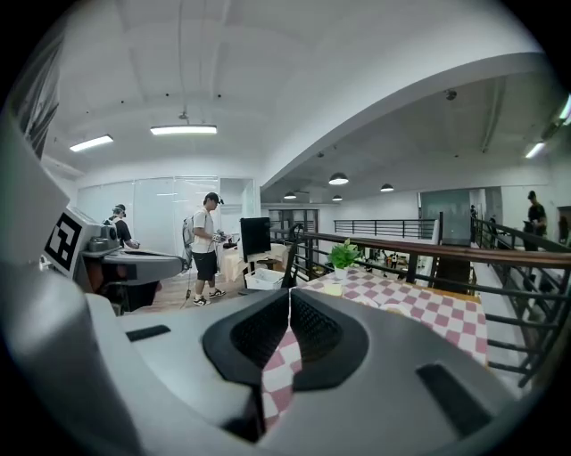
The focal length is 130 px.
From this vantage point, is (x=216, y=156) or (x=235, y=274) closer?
(x=235, y=274)

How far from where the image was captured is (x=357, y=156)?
4.170 metres

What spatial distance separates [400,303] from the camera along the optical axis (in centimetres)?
52.3

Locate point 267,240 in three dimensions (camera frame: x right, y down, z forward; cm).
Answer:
(-29.6, 20.6, 173.6)

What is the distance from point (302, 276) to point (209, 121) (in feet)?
13.037

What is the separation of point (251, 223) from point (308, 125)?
156.4 cm

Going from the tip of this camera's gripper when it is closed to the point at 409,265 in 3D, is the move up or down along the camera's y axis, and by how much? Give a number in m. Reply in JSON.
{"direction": "down", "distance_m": 0.247}

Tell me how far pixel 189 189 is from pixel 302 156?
2.863 m

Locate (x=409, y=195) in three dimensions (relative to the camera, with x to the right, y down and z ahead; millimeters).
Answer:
(4898, -1224, 4426)

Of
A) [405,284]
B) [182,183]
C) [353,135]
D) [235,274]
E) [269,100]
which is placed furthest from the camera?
[353,135]

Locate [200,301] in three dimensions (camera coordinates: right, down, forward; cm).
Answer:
(-147.9, 126.4, 181.3)

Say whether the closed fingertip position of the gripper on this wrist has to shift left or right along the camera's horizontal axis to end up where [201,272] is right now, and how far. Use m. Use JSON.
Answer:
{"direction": "left", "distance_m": 1.476}

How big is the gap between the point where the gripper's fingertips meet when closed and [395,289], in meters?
0.918

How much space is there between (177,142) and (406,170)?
737.7 centimetres

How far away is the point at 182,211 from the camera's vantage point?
2.852 meters

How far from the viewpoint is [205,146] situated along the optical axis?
2773 millimetres

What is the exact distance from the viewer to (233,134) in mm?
3020

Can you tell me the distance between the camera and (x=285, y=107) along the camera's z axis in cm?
211.8

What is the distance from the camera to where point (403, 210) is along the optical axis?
4713 millimetres

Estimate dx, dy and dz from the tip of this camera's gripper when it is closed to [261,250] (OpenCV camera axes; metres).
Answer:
(-0.341, 0.265, 1.530)

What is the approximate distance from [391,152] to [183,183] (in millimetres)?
6328

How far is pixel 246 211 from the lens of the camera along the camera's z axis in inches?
154.57

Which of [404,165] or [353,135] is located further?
[404,165]

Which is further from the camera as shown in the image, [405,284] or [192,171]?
[192,171]

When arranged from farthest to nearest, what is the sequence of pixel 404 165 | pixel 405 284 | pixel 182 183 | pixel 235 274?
1. pixel 404 165
2. pixel 182 183
3. pixel 235 274
4. pixel 405 284

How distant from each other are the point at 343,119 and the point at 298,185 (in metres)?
5.252

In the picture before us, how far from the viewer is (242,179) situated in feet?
11.365
